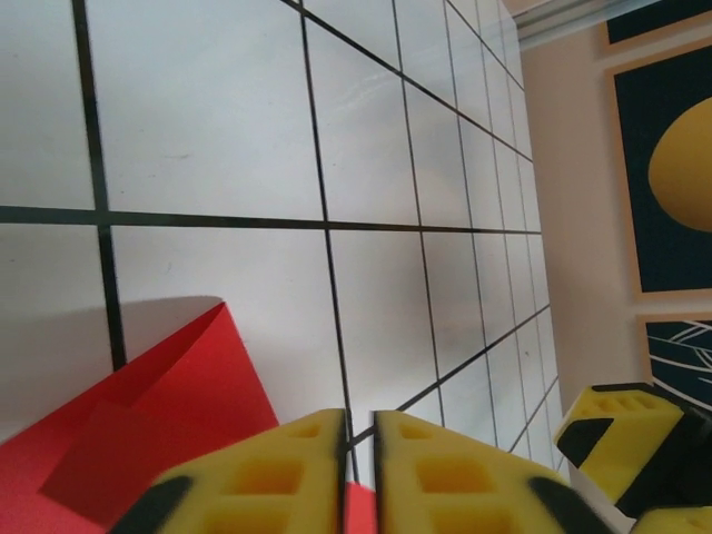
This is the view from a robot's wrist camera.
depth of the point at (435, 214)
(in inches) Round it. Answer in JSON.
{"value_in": 12}
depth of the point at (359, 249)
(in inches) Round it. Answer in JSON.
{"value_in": 9}
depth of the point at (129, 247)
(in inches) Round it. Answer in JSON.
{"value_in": 5}
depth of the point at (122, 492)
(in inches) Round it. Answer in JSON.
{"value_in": 4}
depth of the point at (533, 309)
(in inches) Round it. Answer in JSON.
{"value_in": 21}
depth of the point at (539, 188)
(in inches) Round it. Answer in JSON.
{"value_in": 26}
